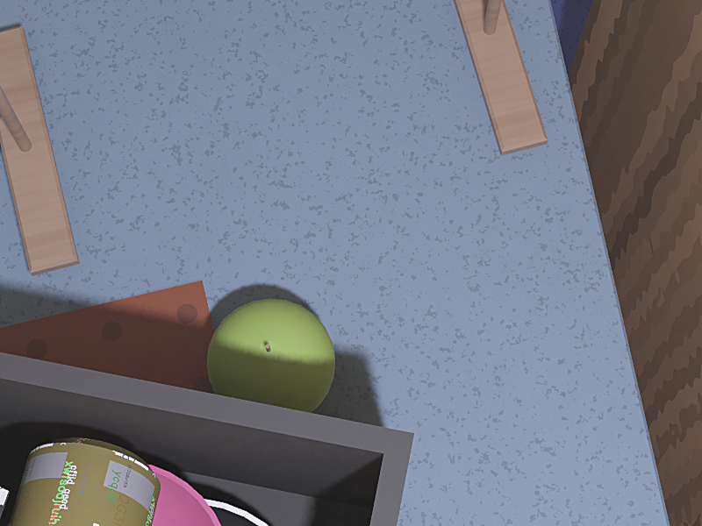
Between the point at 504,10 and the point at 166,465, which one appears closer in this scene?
the point at 166,465

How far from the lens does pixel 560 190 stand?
111.2 centimetres

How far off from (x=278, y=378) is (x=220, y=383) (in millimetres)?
36

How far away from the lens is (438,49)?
113.7 cm

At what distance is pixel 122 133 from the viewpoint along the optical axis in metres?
1.12

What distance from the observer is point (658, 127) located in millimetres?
1326

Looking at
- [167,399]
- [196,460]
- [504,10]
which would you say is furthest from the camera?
[504,10]

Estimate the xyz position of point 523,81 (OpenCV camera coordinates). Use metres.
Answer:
(0.108, -0.114, 1.118)

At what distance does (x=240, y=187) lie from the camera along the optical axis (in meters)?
1.11

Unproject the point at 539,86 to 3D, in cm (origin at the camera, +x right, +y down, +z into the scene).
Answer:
(11.9, -11.2, 113.0)

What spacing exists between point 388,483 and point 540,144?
340 mm

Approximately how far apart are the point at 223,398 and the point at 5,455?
26.1cm

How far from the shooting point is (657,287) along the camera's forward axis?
142.6 cm

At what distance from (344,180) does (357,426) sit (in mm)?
295

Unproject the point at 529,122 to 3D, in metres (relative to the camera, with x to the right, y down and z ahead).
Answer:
(0.111, -0.088, 1.111)

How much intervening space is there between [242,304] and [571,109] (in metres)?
0.24

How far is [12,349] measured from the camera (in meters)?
1.08

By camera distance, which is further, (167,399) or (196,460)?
(196,460)

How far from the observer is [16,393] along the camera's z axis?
35.14 inches

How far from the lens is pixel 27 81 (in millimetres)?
1118

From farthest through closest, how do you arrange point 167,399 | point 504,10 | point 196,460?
point 504,10, point 196,460, point 167,399

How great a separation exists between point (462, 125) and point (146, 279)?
0.22 meters

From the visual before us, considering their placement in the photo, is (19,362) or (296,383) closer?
(19,362)
